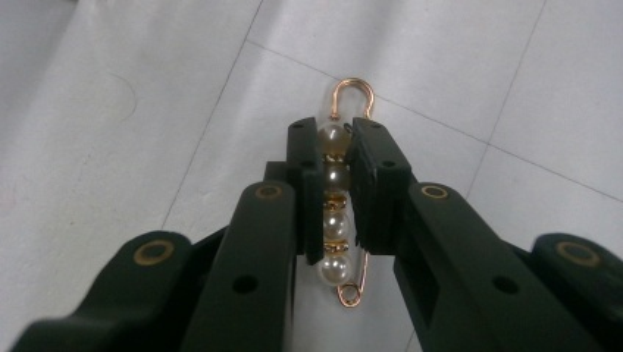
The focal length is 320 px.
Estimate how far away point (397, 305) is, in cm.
11.0
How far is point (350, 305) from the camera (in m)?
0.109
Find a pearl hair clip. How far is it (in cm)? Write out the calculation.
Location: (335, 267)
Edges: (339, 298), (347, 78)
Size in pixels = √((347 - 339)² + (298 - 78)²) = 220 px
Physical size ≈ 7.6 cm
Distance = focal length · physical size / size in pixels = 320 · 7.6 / 220 = 11.1 cm
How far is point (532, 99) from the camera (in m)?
0.112
